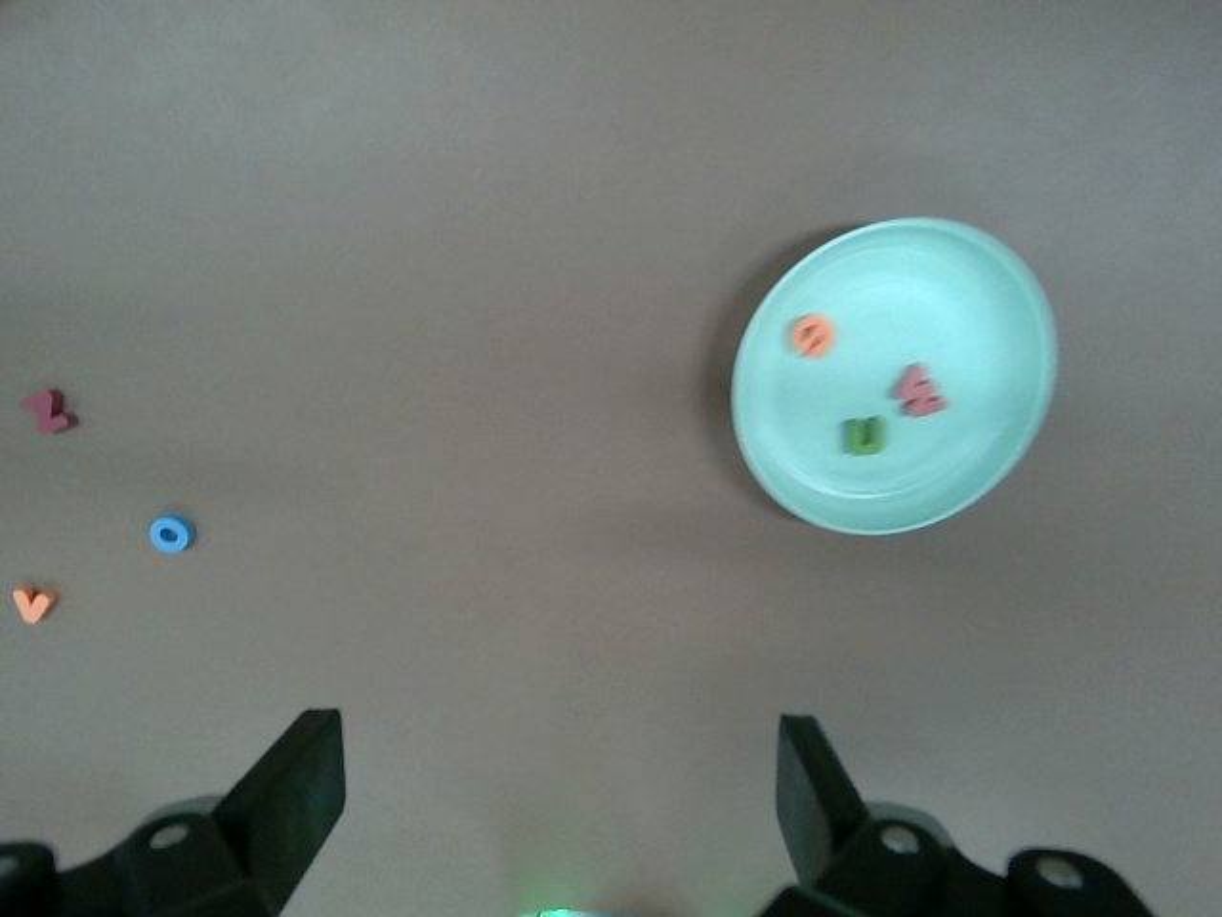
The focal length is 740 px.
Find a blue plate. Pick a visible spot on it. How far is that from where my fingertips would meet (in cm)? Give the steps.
Where the fingertips would meet: pixel (567, 730), depth ≈ 16.4 cm
Blue plate: pixel (898, 362), depth ≈ 46.8 cm
Ahead = object depth - fingertip depth = 46.8 - 16.4 = 30.4 cm
Right of the fingertips ≈ 19.0 cm
Down from the fingertips ≈ -12.3 cm
Total distance = sqrt(ahead^2 + right^2 + down^2) = sqrt(30.4^2 + 19.0^2 + (-12.3)^2) = 37.9 cm
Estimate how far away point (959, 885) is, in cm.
10.0
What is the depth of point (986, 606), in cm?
53.4
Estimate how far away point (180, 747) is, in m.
0.549
